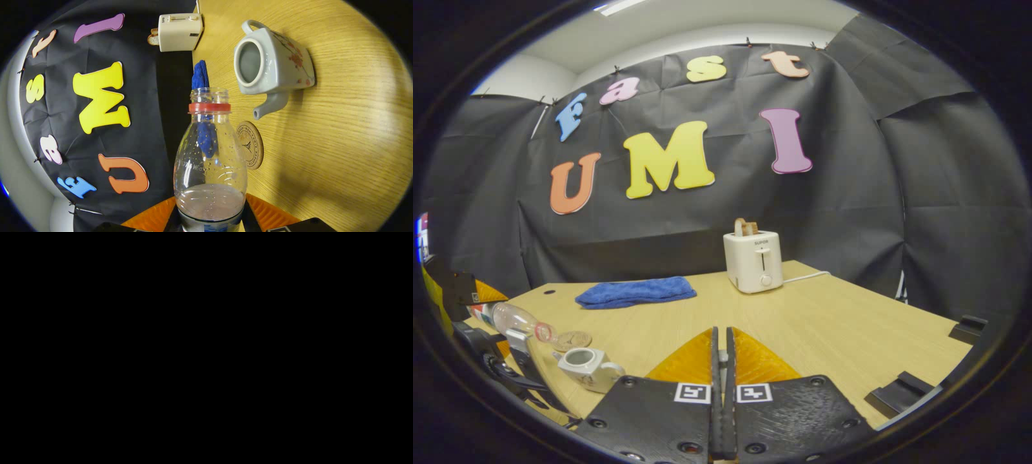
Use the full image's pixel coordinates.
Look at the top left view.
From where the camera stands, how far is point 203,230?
0.07 meters

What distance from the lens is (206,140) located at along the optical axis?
0.09m

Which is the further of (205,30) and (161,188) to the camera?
(161,188)

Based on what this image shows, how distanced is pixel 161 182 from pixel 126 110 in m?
0.45

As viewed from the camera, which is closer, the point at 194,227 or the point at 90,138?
the point at 194,227

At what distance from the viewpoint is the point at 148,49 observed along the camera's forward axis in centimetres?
55.9

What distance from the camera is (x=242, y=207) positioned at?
8.9cm

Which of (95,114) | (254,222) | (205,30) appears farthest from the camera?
(95,114)

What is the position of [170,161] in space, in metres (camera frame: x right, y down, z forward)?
(-0.175, 0.246, 0.647)

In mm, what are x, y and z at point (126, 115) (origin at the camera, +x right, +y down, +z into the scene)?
(-369, -15, 589)

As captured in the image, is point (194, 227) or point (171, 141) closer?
point (194, 227)

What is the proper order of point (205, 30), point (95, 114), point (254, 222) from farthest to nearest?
point (95, 114) > point (205, 30) > point (254, 222)

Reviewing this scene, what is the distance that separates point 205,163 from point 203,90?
0.182ft

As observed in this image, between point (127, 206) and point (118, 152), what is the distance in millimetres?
410

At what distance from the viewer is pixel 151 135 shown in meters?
0.62

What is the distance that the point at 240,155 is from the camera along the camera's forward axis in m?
0.10

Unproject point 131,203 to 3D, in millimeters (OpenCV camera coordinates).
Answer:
(-468, 576, 615)

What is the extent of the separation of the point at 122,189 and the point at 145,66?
755 mm

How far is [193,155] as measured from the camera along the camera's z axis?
0.09 meters

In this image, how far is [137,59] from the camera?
0.56 m

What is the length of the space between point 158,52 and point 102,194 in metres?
0.98

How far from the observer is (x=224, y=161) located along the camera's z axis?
0.289 ft

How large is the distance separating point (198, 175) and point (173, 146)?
0.59 metres
